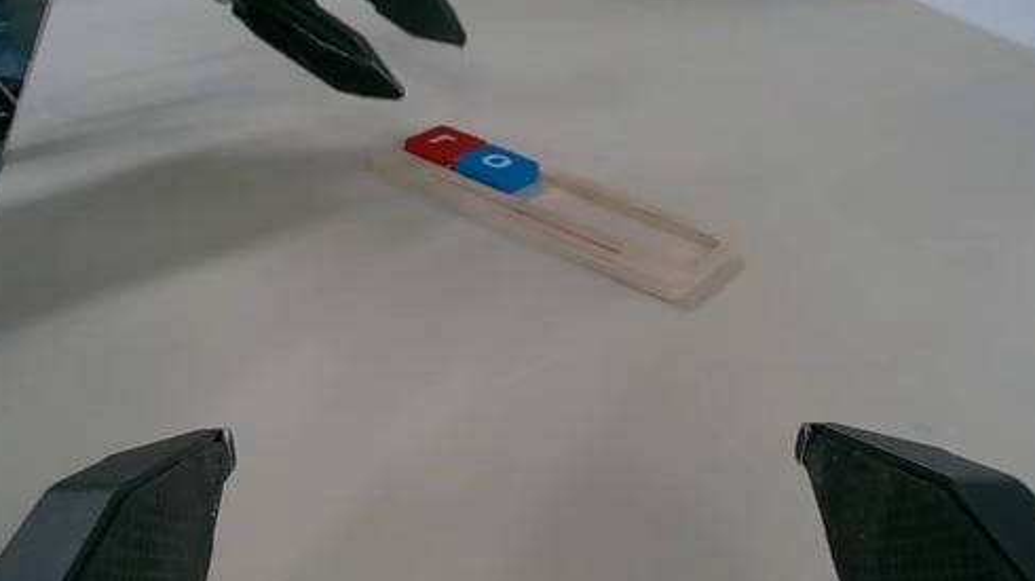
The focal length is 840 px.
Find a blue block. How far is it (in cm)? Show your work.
Location: (499, 167)
Edges: (465, 154), (536, 183)
Size in the image = √((536 − 465)² + (183 − 154)²) = 77 px
Actual size ≈ 3.9 cm
Depth = focal length × actual size / size in the image = 840 × 3.9 / 77 = 42.5 cm
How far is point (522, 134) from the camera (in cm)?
44.8
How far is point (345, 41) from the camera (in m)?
0.36
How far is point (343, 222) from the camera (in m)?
0.36
